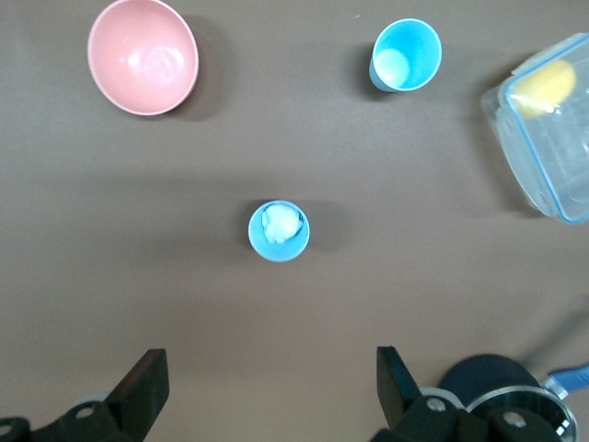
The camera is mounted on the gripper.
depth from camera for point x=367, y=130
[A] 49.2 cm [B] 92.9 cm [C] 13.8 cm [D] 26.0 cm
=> [A] 49.2 cm
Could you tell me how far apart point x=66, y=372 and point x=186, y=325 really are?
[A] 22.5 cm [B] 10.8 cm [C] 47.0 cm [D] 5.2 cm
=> [A] 22.5 cm
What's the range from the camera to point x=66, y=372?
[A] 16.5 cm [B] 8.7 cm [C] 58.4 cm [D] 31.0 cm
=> [C] 58.4 cm
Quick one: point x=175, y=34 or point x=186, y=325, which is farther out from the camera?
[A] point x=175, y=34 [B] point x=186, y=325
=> [B] point x=186, y=325
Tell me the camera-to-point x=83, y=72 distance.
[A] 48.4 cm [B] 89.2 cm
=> [A] 48.4 cm
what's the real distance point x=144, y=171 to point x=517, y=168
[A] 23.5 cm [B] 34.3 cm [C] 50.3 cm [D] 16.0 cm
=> [C] 50.3 cm
